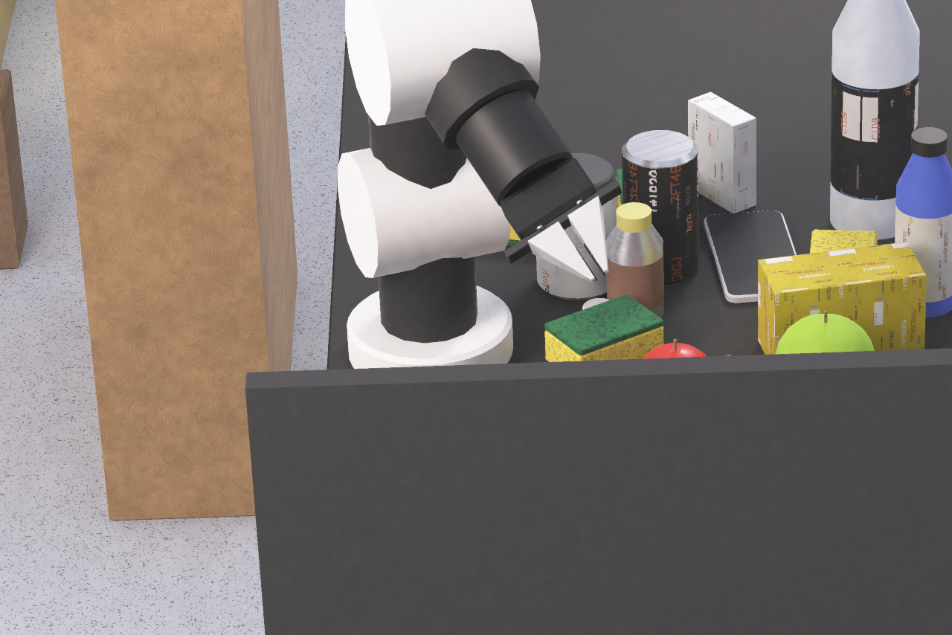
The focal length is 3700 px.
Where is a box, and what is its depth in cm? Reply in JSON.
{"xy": [848, 291], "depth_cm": 307.2}
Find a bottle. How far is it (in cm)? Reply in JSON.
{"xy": [636, 258], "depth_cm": 314.3}
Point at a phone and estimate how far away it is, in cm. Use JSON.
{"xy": [745, 248], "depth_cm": 327.0}
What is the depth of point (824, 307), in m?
3.076
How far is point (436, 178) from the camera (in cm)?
302.4
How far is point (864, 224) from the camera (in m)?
3.286
